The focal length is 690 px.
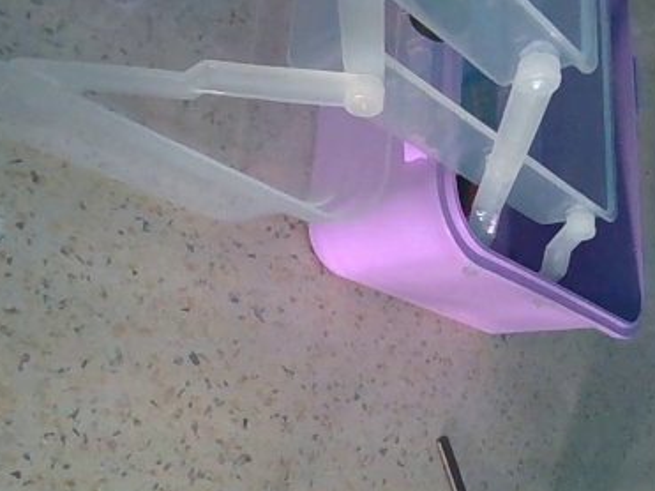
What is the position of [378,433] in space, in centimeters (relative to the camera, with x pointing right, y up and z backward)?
(2.1, -7.6, -27.5)

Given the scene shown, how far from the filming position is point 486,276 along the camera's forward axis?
0.233 meters

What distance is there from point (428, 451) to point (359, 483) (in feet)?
0.147

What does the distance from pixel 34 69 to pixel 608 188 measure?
18.5 cm

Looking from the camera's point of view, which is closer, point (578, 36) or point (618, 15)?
point (578, 36)

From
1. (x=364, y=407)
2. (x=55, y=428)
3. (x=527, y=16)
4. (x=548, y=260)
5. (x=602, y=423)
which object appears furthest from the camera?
(x=602, y=423)

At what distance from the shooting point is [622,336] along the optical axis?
0.945ft

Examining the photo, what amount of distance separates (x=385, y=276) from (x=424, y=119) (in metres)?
0.092

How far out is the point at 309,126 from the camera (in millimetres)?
275

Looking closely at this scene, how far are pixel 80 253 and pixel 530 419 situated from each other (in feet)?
0.841

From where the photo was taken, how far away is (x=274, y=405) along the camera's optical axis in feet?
0.787

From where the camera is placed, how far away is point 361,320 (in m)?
0.279

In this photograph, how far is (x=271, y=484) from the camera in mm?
232

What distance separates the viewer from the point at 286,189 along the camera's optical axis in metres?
0.260

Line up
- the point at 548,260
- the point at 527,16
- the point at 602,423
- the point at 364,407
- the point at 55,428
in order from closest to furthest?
the point at 527,16 → the point at 55,428 → the point at 548,260 → the point at 364,407 → the point at 602,423

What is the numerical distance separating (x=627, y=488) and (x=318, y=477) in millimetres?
274

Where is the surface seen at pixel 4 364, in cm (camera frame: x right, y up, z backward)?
(-8.5, -3.1, -17.9)

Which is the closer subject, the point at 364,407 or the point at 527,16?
the point at 527,16

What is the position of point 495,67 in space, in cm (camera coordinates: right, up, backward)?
(3.7, 3.9, -15.4)

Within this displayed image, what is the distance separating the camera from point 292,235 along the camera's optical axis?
0.855 feet

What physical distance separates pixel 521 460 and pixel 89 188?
0.254 m

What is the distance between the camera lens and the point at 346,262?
0.256m

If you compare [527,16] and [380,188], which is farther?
[380,188]
